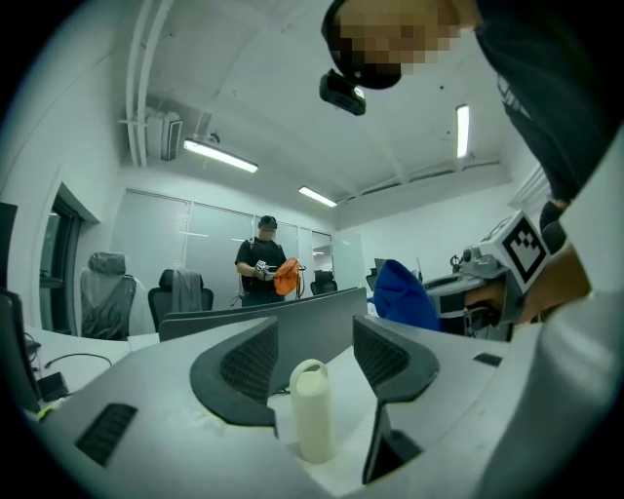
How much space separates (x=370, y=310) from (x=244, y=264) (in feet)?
3.878

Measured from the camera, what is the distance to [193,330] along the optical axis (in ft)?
0.683

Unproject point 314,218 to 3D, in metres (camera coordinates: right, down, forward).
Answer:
(-0.021, -0.847, 4.115)

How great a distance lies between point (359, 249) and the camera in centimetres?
409.1

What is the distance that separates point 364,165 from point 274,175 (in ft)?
7.008

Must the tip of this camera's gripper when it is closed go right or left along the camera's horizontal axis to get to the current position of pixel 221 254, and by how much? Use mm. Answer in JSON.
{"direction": "left", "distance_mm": 1573}

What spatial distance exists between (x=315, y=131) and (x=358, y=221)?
2763 mm

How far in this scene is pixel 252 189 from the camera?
2.810 meters

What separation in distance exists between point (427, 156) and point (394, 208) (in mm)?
1531

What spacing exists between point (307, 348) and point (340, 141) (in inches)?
124.59

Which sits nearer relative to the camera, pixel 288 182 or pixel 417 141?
pixel 417 141

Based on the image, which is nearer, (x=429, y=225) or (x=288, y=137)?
(x=288, y=137)

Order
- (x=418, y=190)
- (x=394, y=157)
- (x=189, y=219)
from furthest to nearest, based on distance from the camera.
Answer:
(x=418, y=190) > (x=394, y=157) > (x=189, y=219)

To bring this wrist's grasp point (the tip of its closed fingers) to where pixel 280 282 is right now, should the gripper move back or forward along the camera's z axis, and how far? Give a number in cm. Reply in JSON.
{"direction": "forward", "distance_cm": 112.4}

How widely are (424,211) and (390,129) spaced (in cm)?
209.7

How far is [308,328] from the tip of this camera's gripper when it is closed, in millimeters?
364

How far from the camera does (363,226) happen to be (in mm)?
4159

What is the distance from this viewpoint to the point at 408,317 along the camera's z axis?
0.140 meters

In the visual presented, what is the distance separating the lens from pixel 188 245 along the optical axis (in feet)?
6.084

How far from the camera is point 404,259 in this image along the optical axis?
3.318 meters

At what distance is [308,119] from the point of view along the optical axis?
6.420ft

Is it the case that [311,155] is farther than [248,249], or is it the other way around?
[311,155]

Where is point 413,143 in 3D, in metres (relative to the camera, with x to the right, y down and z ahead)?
(1.949, -2.078, 2.217)

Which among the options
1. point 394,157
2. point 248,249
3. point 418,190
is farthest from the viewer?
point 418,190

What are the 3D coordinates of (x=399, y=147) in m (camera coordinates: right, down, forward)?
(1.695, -2.043, 2.389)

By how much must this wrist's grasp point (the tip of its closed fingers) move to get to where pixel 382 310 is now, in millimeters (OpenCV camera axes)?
(79, 27, 63)

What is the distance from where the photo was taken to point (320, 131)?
220.4 cm
